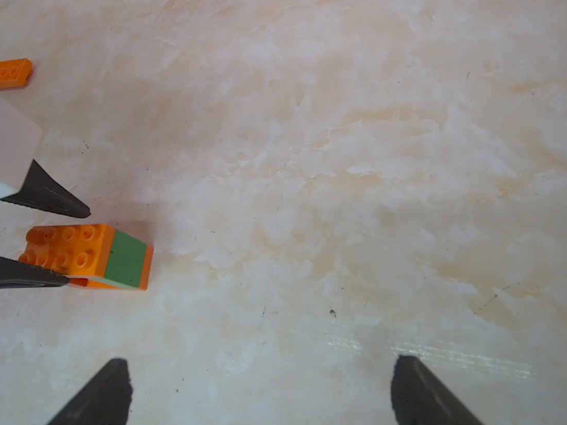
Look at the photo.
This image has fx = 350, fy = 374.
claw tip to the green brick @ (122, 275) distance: 17.7 centimetres
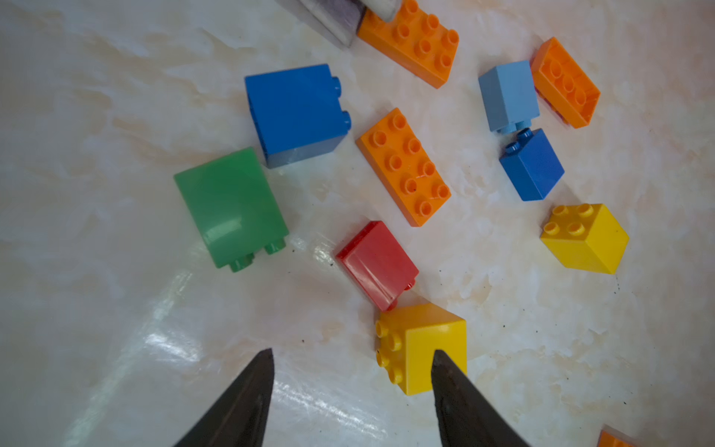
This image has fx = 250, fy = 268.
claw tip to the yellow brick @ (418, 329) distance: 5.2 centimetres
